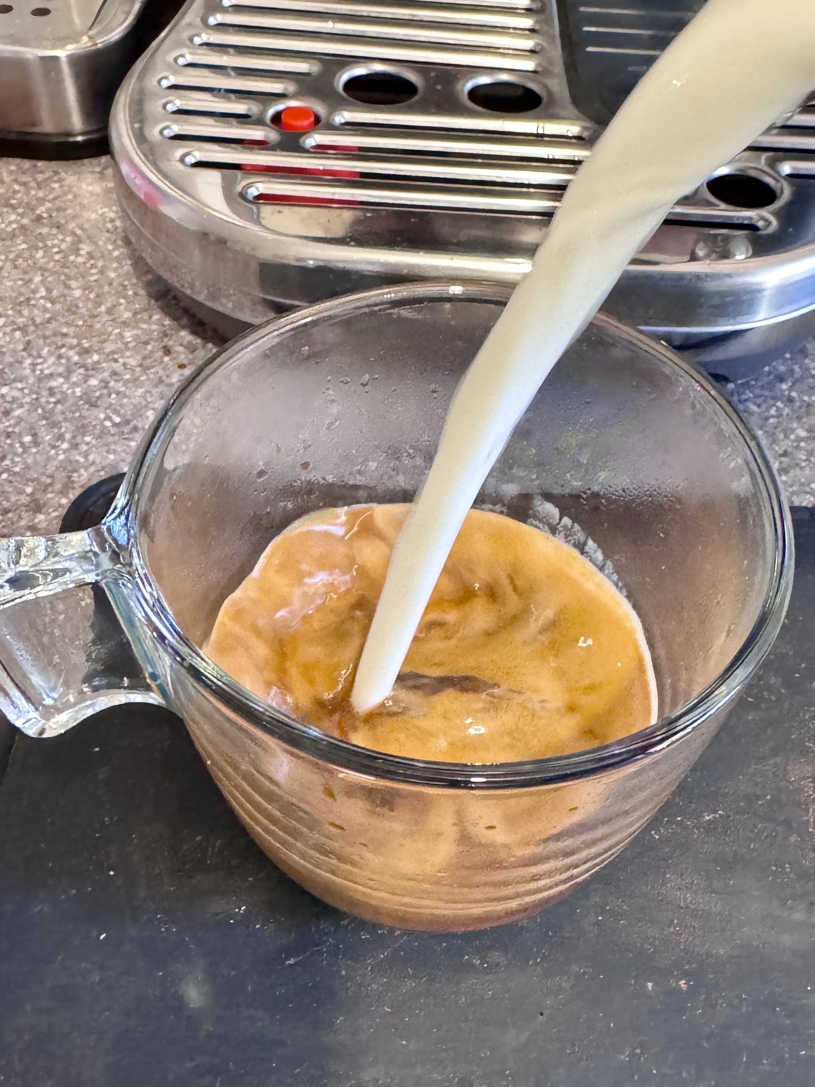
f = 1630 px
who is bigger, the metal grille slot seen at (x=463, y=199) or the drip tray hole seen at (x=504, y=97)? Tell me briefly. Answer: The metal grille slot is bigger.
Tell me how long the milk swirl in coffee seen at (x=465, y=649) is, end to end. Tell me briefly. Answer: That's around 7.5 cm.
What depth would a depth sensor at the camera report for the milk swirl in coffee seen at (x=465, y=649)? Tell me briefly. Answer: It's about 28.4 cm away.
